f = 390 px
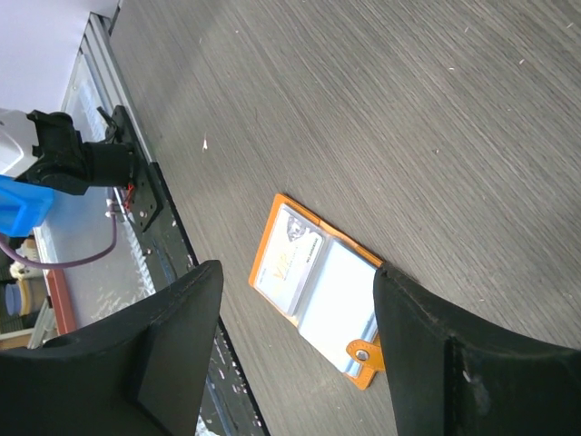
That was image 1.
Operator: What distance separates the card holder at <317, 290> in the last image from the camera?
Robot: Around 0.332 m
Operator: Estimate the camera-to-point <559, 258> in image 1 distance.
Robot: Around 0.216 m
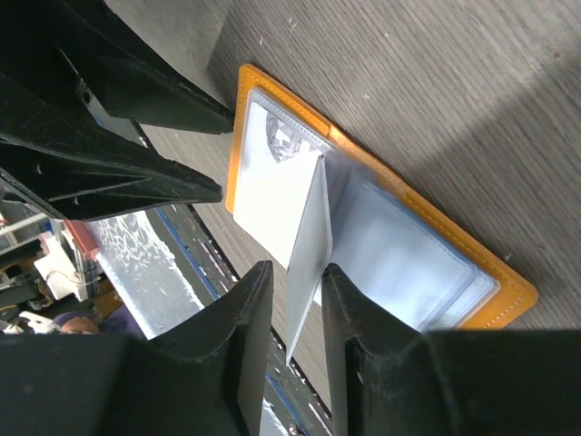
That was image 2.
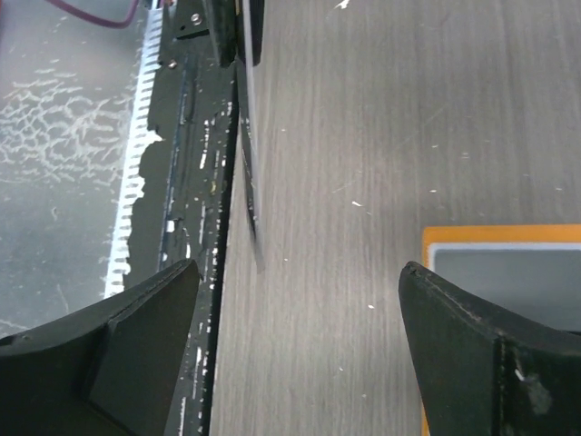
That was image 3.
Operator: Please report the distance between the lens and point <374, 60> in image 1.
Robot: Around 0.297 m
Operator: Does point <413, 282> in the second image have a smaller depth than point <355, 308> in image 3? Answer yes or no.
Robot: Yes
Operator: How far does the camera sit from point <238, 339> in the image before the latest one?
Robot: Around 0.077 m
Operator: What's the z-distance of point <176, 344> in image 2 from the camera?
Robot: Around 0.073 m
